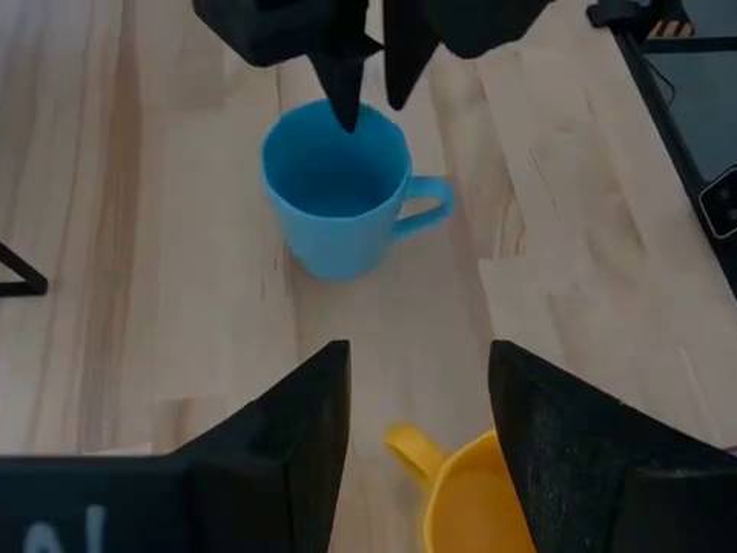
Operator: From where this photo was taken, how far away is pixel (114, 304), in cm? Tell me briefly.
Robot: Approximately 34.8 cm.
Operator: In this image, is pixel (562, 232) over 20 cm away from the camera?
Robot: yep
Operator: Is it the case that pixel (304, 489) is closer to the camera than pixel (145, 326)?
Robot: yep
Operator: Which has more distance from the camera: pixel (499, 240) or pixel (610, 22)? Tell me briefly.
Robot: Farther: pixel (610, 22)
